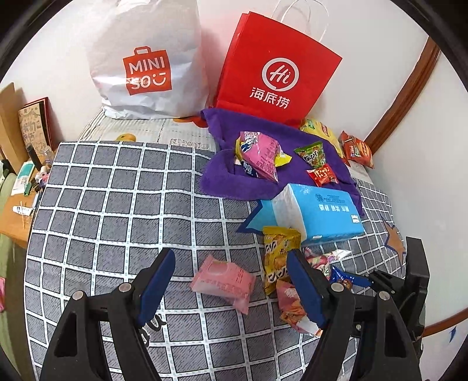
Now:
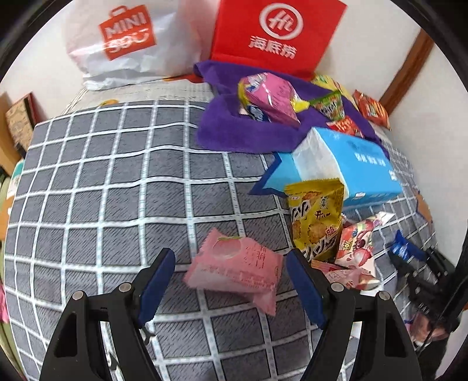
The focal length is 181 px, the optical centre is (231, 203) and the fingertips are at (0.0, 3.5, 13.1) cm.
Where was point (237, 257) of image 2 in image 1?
[224, 274]
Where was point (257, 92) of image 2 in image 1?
[249, 152]
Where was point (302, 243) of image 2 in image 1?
[270, 269]
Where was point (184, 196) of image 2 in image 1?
[190, 230]
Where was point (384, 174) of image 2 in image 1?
[346, 218]
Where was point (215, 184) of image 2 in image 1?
[212, 223]
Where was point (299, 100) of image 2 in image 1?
[283, 155]
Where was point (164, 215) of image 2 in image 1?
[177, 243]
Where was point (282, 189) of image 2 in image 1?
[261, 229]
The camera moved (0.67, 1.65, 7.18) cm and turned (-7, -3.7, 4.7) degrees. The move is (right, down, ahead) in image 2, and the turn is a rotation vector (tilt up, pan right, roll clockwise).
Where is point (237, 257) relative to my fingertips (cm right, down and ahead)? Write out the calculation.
Match in image 1: (224, 274)
Lens distortion: small
Without the rotation = (224, 274) rotated by (7, 3.7, -4.7) degrees = (240, 249)
Parallax in y = 249 - 257 = -8 px, too small to triangulate
Estimated depth ≈ 12.2 cm
Right of the camera ≈ 0.5 cm
Down from the camera ≈ 3.8 cm
From the fingertips = (right, down, depth) - fingertips = (0.5, 3.8, 12.2) - (0.0, 3.5, 13.1) = (0.5, 0.3, -0.9) cm
Is that point where the fingertips would close? yes
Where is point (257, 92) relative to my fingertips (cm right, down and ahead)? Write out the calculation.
Match in image 1: (249, 152)
Lens distortion: too large to triangulate
Estimated depth ≈ 17.5 cm
Right of the camera ≈ 3.0 cm
Down from the camera ≈ -12.5 cm
From the fingertips = (right, down, depth) - fingertips = (3.0, -12.5, 17.5) - (0.0, 3.5, 13.1) = (3.0, -16.0, 4.4) cm
Is that point where the fingertips would close? no
